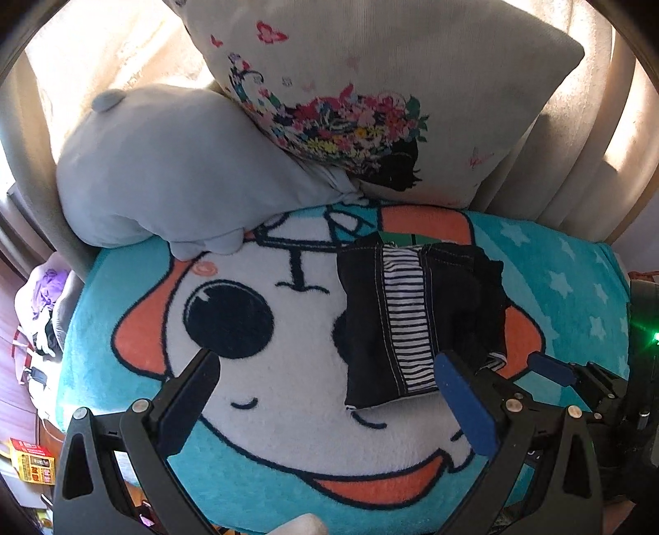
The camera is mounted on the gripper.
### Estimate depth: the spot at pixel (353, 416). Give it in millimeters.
approximately 208 mm

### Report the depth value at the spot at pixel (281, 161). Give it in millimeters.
approximately 278 mm

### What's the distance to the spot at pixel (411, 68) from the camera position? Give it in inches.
approximately 5.7 in

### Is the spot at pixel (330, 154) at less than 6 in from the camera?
no

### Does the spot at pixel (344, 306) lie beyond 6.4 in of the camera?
yes

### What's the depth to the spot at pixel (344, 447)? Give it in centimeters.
approximately 19.1 cm

